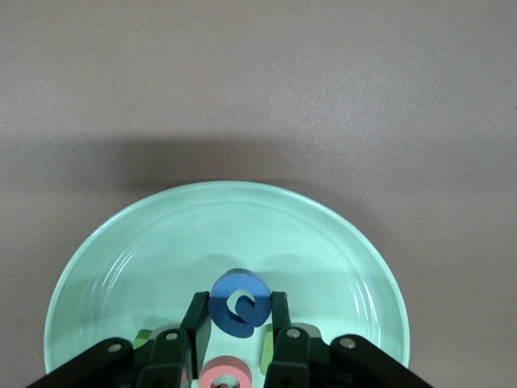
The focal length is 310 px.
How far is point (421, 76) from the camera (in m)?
0.17
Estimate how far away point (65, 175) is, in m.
0.18
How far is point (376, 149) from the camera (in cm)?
17.6
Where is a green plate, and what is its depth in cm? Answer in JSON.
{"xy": [132, 279], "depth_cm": 18.0}
